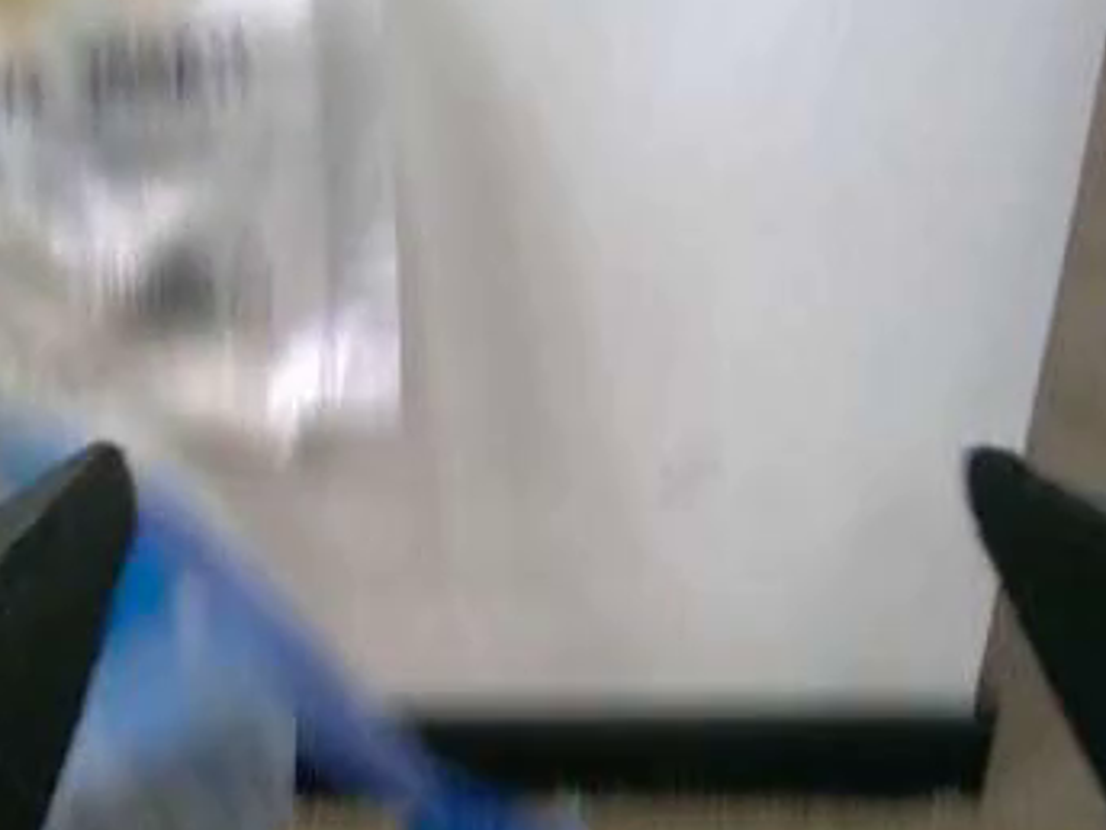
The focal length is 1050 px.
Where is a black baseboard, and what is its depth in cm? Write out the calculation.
Pixel: (528, 747)
Opposite edges: (432, 747), (988, 752)
Apparent span = √((988 - 432)² + (752 - 747)²) = 556 px
Real span ≈ 31.0 cm
Distance from the camera = focal length × real span / apparent span = 1050 × 31.0 / 556 = 58.5 cm
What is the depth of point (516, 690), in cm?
56.5
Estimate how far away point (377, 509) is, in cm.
53.1
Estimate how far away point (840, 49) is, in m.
0.469
